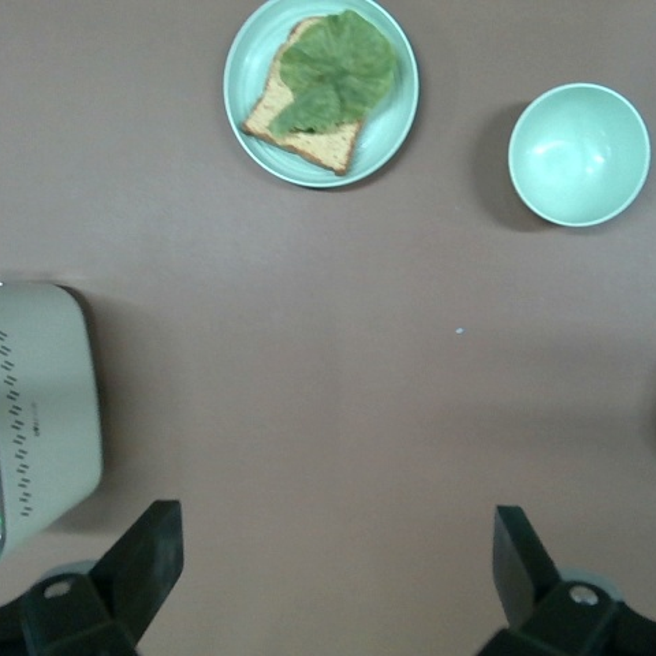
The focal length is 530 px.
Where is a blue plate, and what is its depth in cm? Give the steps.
Position in the image: (268, 26)
Opposite edges: (223, 93), (418, 93)
Size in the image = 418 - 223 = 195 px
Actual size: about 20.0 cm
Depth = focal length * actual size / size in the image = 530 * 20.0 / 195 = 54.4 cm
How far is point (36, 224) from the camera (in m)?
0.58
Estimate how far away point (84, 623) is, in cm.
9.0
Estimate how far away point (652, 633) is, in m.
0.10
